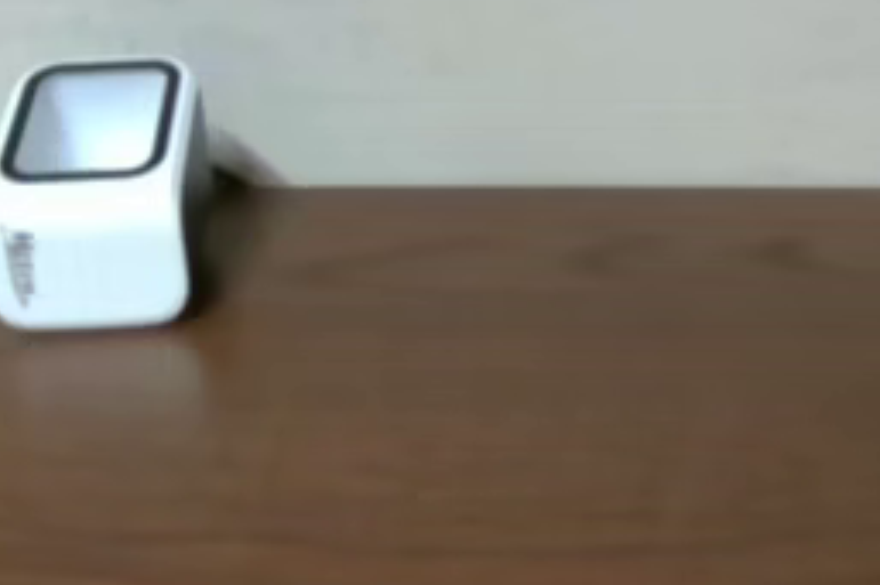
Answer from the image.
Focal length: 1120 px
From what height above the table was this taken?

24.5cm

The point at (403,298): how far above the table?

0.0cm

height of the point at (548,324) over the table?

0.0cm

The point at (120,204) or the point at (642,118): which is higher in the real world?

the point at (120,204)

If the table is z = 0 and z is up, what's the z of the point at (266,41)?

8.0cm

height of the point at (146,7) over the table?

9.8cm

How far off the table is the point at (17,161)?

7.0cm

